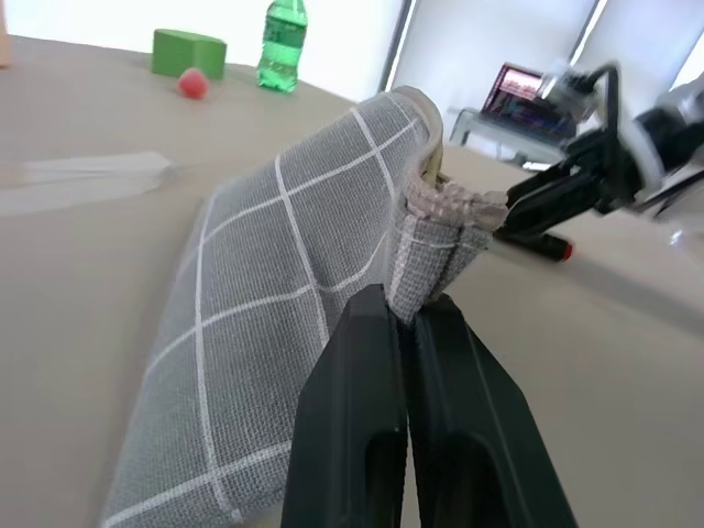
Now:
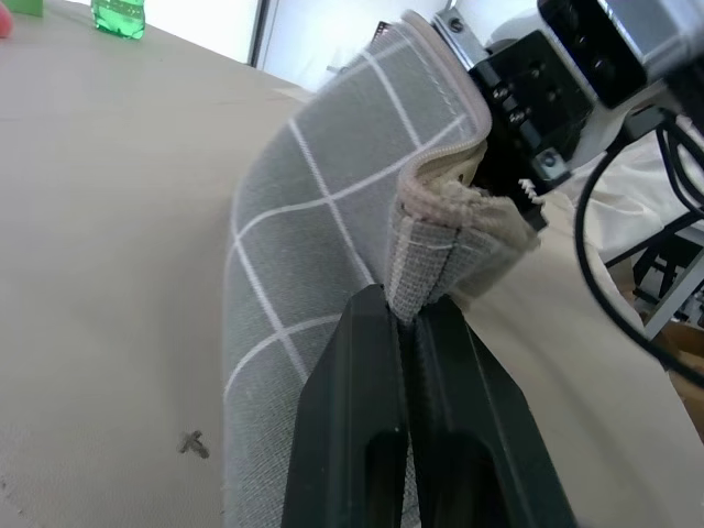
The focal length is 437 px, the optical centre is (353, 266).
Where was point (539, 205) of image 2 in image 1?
moved
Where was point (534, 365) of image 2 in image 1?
[659, 404]
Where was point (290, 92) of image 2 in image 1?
hidden
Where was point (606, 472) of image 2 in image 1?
out of view
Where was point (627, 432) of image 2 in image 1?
out of view
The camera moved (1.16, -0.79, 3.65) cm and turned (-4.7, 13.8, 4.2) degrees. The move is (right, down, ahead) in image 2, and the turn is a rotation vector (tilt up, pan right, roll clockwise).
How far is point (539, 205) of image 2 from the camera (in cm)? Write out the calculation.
Match in image 1: it moved, so can't triangulate
Estimated depth ~ 15.5 cm
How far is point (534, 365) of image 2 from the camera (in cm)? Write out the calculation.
Match in image 1: (659, 404)
Lens distortion: small
Without the rotation = (659, 404) rotated by (4.7, -13.8, -4.2) degrees = (525, 335)
Disparity in y = 335 - 365 = -30 px
Pixels from centre = 335 - 266 = 69 px
Depth = (focal length * move down - pixels from centre * move ahead) / disparity = (437 * (-0.79) - 69 * 3.65) / (-30) = (-345.23 - 251.85) / (-30) = -597.08 / (-30) = 19.9 cm
